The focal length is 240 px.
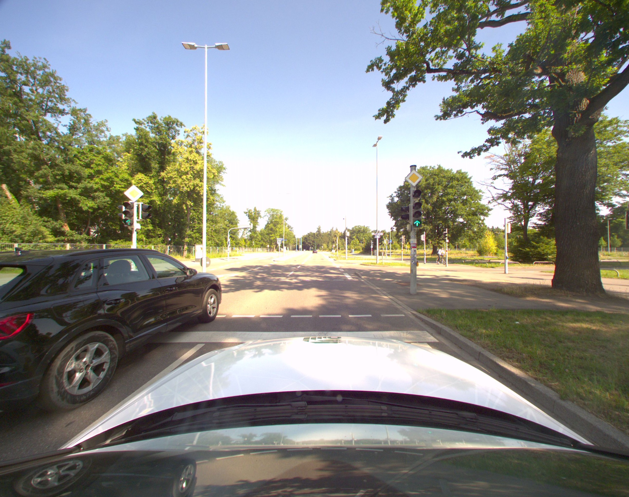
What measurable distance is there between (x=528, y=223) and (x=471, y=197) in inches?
1002

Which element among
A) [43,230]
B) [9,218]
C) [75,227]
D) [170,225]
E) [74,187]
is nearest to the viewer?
[9,218]

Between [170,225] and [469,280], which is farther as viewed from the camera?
[170,225]

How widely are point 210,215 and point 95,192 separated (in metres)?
27.5

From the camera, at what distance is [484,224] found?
155 ft

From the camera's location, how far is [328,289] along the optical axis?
29.1 feet

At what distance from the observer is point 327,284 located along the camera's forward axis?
404 inches

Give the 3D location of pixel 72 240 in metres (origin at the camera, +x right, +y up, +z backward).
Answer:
(-23.54, 0.66, -22.51)

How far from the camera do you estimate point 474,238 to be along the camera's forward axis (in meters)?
48.0

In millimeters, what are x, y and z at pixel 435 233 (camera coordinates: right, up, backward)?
(25703, 3080, -51961)

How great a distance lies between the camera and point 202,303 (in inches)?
186

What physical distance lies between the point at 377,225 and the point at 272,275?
43.0ft

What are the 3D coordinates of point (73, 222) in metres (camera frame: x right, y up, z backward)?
(-24.53, 2.45, -23.52)

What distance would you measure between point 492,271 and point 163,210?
133 feet

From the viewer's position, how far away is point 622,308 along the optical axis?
18.4 ft

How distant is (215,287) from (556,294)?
9338 millimetres

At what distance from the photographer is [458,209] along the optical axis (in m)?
43.7

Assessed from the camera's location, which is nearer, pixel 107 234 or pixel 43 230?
pixel 43 230

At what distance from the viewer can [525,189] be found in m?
22.7

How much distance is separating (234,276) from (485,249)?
4754cm

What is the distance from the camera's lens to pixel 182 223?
41650 mm

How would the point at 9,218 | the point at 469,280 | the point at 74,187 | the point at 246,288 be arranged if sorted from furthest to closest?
the point at 74,187 > the point at 9,218 > the point at 469,280 > the point at 246,288
